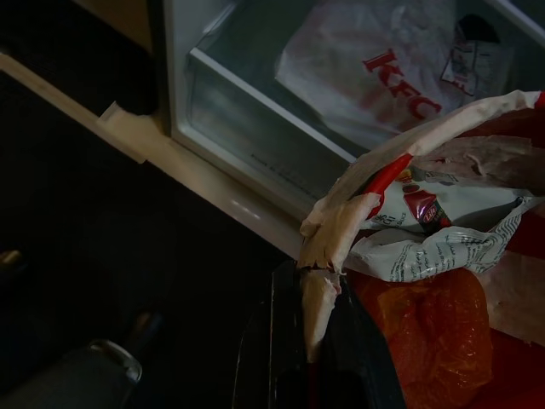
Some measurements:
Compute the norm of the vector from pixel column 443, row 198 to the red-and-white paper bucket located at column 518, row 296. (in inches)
2.6 inches
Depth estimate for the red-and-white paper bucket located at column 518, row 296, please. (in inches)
6.3 inches
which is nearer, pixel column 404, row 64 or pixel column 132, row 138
pixel column 404, row 64
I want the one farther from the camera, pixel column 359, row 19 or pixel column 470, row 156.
pixel column 359, row 19
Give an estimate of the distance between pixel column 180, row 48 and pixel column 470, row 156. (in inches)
17.8 inches
